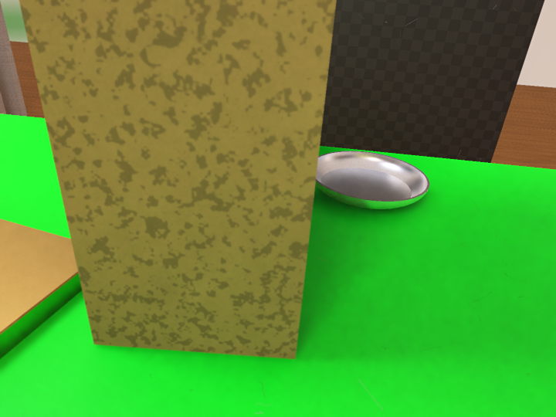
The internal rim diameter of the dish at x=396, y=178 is 7.5 cm.
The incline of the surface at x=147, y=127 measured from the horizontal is 90 degrees.
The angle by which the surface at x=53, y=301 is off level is 90 degrees.
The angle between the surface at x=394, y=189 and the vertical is 90 degrees.
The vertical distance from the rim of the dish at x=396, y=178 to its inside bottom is 0.9 cm.
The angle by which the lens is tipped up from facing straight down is 61 degrees.
